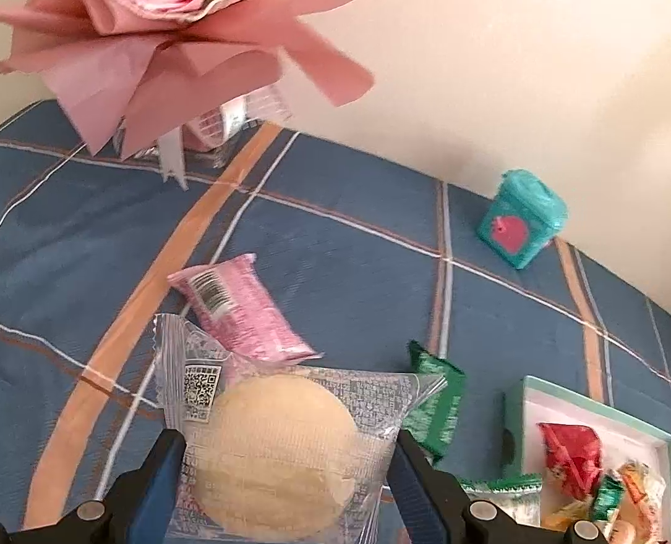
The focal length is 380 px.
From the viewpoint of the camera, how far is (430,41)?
0.377m

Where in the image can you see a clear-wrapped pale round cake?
[279,465]

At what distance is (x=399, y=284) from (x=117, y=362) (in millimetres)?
237

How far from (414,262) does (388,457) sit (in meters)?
0.277

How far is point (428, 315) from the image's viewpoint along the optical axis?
1.048 ft

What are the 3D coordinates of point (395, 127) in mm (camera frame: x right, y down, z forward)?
(80, -186, 460)

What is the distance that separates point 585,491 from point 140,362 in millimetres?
330

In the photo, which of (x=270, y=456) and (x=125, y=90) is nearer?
(x=270, y=456)

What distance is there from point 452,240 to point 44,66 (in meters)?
0.405

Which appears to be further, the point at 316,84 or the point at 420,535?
the point at 316,84

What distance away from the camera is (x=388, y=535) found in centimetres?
19.4

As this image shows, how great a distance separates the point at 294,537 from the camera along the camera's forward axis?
8.7cm

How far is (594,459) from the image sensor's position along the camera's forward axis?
20.7cm

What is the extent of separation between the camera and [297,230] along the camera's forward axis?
0.343m

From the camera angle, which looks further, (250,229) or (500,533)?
(250,229)

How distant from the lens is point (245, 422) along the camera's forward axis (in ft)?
0.308

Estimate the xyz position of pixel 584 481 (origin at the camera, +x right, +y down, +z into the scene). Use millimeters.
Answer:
(186, 135, 198)

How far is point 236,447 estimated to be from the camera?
0.090m
